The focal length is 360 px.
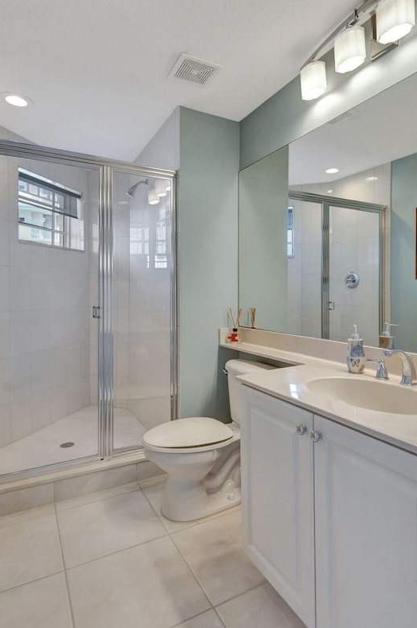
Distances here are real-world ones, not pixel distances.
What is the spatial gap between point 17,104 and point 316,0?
184 cm

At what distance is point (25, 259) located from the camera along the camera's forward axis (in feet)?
8.65

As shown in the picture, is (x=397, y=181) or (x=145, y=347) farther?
(x=145, y=347)

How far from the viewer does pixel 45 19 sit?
5.09ft

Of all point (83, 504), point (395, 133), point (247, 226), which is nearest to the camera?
point (395, 133)

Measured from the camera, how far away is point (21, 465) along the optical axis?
222cm

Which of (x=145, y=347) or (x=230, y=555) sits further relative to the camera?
(x=145, y=347)

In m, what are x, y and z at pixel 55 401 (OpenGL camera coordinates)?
(-1.18, -0.68, -2.82)

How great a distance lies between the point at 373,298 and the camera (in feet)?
5.30

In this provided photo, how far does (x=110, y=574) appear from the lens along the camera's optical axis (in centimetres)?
153

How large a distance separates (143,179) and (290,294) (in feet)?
4.15

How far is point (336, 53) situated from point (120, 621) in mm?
2389

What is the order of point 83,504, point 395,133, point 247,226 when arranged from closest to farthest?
point 395,133 → point 83,504 → point 247,226

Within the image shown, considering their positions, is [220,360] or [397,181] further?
[220,360]

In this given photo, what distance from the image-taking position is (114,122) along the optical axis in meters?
2.52

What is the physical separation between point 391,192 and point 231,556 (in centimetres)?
175

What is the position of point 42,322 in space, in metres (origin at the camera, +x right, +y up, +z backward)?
(-1.23, -0.06, -2.70)

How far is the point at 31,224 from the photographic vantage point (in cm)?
264

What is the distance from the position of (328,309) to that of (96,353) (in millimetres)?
1535

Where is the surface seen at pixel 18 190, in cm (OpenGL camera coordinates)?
(-133, 87, -253)

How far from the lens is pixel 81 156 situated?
7.06 ft

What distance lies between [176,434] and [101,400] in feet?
2.22

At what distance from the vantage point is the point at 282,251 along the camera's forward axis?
2198 mm
